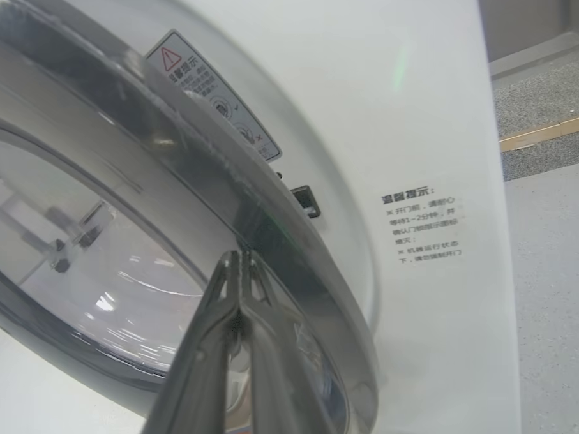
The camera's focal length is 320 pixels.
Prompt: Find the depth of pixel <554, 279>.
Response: Around 614 mm.

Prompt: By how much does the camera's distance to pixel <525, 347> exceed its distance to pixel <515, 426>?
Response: Around 279 mm.

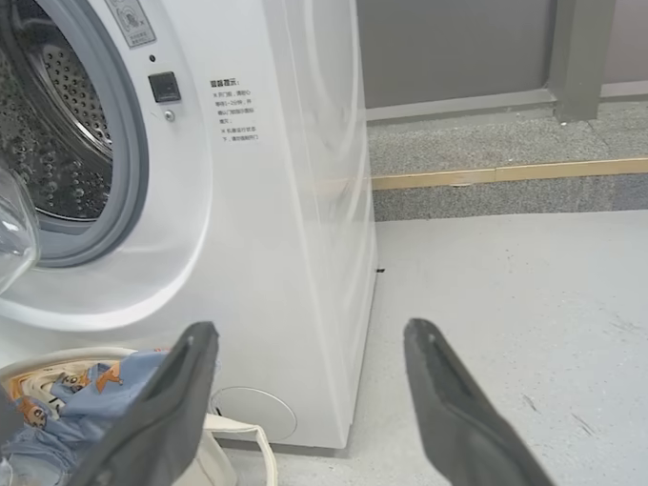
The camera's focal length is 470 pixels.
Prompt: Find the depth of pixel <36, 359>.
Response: Around 548 mm.

